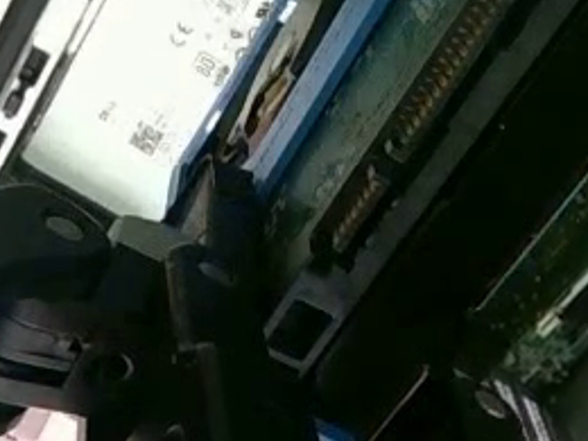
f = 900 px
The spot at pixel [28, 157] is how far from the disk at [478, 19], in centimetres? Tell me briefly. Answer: Estimated: 24.7 cm.
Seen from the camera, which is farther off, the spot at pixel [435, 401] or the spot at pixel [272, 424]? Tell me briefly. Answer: It's the spot at pixel [435, 401].
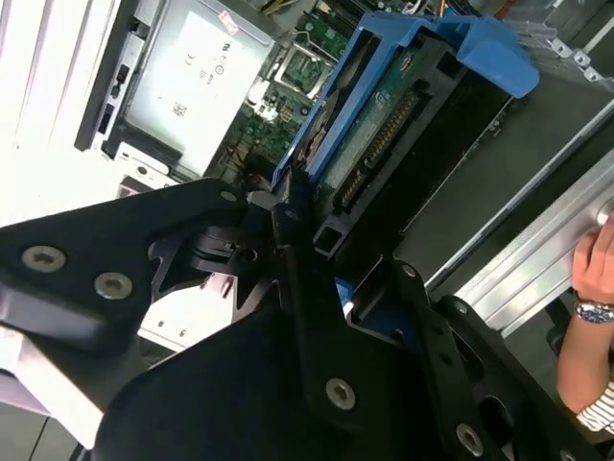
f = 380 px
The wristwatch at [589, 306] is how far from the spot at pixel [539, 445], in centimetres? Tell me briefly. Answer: Estimated: 61.5 cm.
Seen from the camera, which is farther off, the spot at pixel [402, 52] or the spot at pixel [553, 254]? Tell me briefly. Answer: It's the spot at pixel [553, 254].
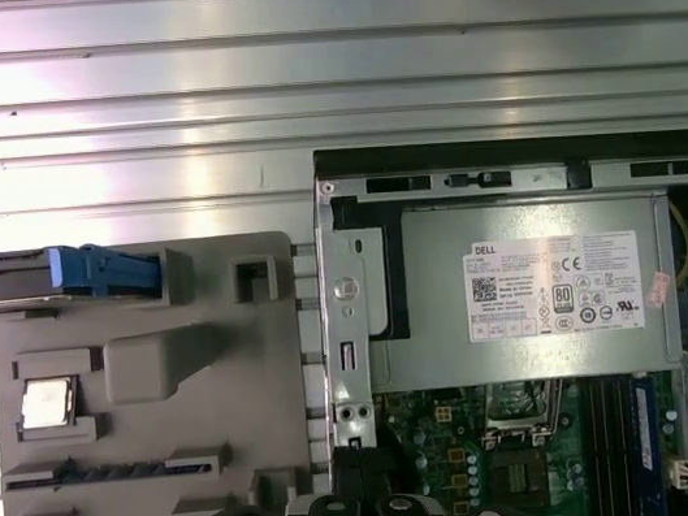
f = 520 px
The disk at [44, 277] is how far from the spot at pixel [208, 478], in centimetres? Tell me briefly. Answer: Estimated: 20.5 cm.
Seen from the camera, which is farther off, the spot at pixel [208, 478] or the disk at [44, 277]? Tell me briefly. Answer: It's the spot at pixel [208, 478].
